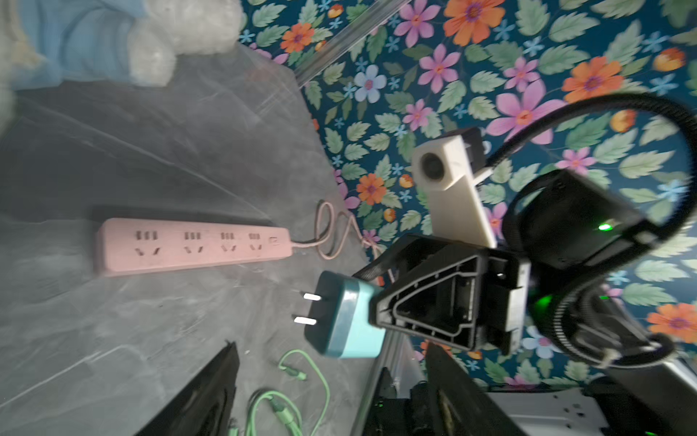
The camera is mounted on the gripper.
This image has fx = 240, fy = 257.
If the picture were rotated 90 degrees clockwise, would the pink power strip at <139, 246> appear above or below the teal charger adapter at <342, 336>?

Above.

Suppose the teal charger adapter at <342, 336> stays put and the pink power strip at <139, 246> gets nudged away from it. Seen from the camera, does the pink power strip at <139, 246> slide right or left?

Left.

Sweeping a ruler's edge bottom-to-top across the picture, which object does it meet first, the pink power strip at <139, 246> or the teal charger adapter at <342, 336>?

The teal charger adapter.

